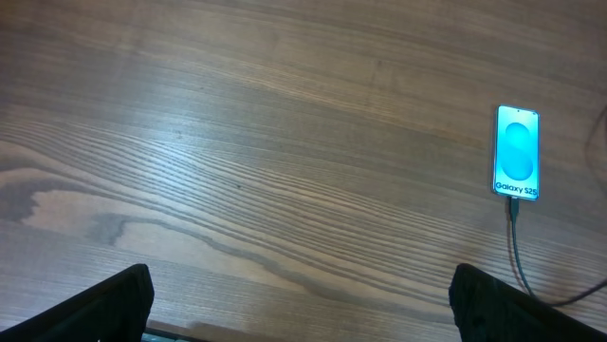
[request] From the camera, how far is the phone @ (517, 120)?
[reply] 486 mm.
